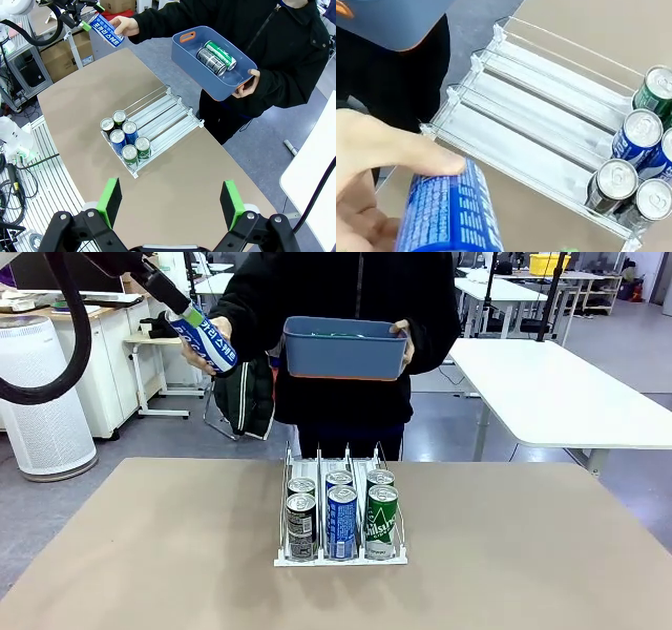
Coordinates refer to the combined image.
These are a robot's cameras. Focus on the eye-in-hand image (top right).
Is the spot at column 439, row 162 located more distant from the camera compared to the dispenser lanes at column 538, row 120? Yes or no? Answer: no
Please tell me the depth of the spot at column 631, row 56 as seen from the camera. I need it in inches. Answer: about 26.5in
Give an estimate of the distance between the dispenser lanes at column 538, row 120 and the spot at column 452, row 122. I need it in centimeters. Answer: about 14.1cm
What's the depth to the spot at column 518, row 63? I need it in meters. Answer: about 0.673m
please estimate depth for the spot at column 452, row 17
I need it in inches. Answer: about 74.8in
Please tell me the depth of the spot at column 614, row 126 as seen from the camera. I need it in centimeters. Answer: about 61.6cm
